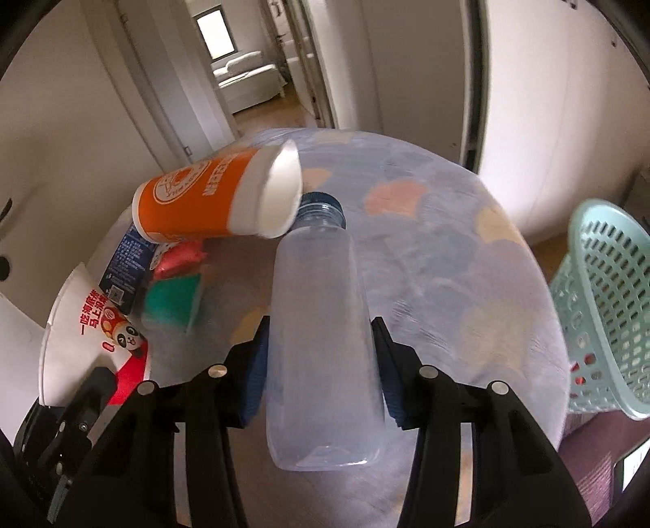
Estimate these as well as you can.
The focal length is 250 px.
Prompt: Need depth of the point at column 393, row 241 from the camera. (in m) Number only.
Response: 0.176

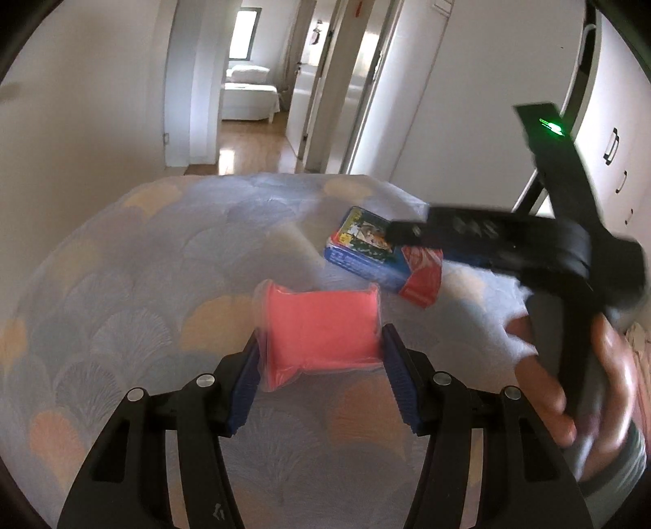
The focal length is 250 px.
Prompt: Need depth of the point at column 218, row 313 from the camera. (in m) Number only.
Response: 0.144

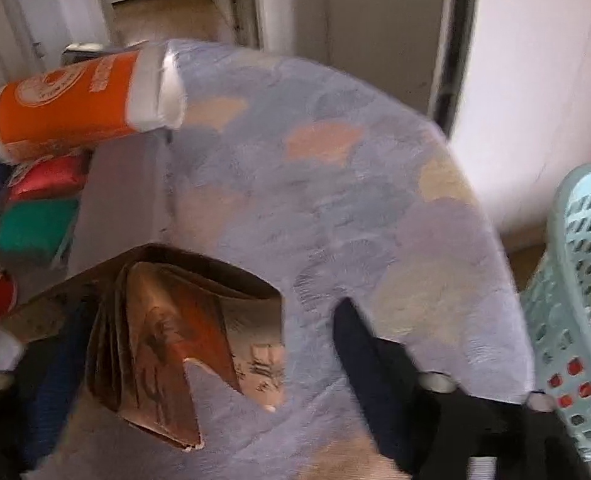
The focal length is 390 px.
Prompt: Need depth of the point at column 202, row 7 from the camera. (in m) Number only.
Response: 2.642

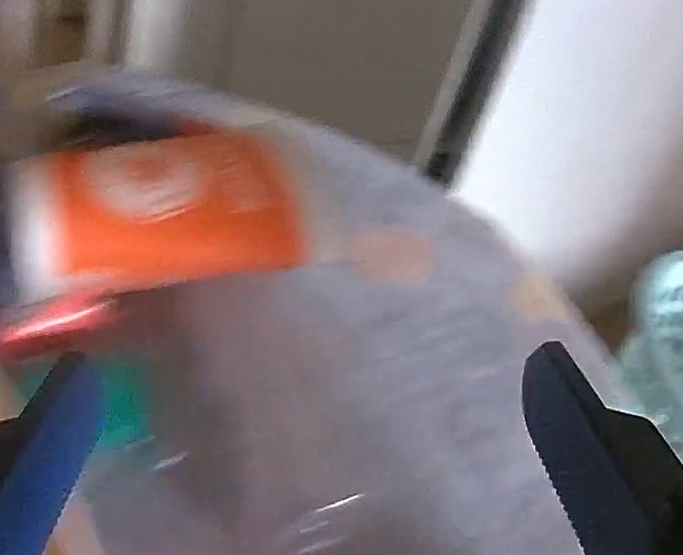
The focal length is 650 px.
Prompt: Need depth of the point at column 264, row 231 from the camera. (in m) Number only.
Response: 0.239

